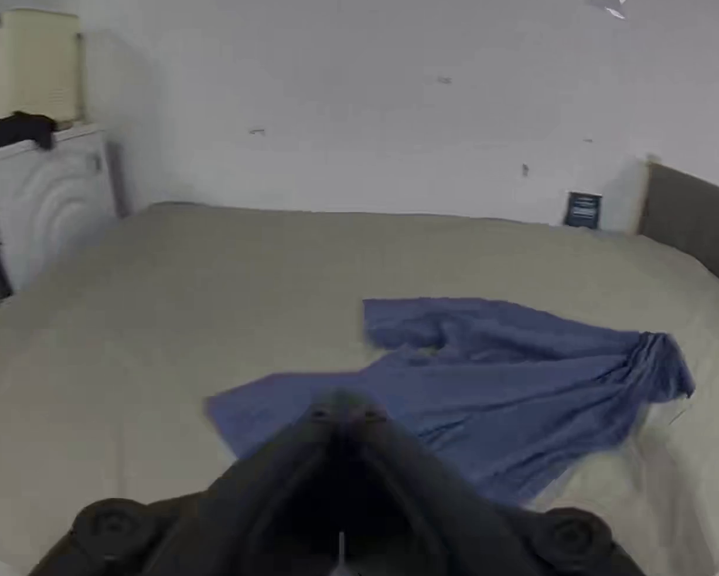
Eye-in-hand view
Let me know whether the point at column 253, row 308 is farther from the camera than 0.28 m. Answer in JSON.
=> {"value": true}
Depth check: is the point at column 579, row 467 in front of the point at column 105, row 321 from the camera's point of view? Answer in JSON.
=> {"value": true}
Does the point at column 486, row 61 or the point at column 606, row 223 sit farther from the camera? Answer in JSON.
=> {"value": "point at column 606, row 223"}
depth from camera for the point at column 184, row 197
(Unit: m) Answer in JSON.
=> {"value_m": 1.111}
How far does the camera sit from the point at column 564, row 155? (Unit: m) Answer in JSON.
=> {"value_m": 1.017}
